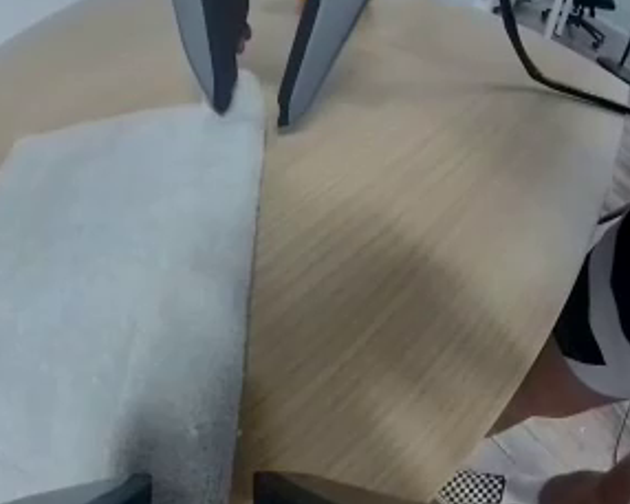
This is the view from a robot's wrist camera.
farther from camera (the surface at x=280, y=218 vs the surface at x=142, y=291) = The surface at x=280, y=218
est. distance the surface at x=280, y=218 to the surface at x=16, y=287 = 0.156 metres
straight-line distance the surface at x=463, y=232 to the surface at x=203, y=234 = 0.133 metres
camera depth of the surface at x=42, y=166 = 0.203 metres
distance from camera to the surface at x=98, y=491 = 0.067 metres
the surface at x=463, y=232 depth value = 0.180 metres
